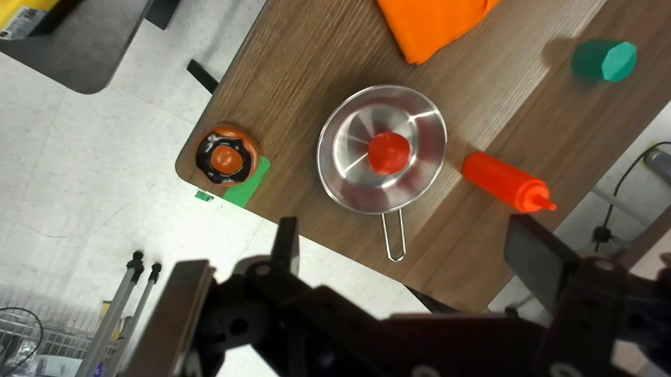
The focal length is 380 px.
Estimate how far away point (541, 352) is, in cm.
7.5
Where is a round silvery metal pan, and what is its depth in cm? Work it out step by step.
Position in the image: (337, 141)
Edges: (354, 211), (408, 87)
Span in the image = √((408 - 354)² + (211 - 87)²) = 135 px
Actual span ≈ 13.8 cm
Depth = focal length × actual span / span in the image = 380 × 13.8 / 135 = 38.8 cm
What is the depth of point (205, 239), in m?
1.17
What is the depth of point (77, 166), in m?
1.02
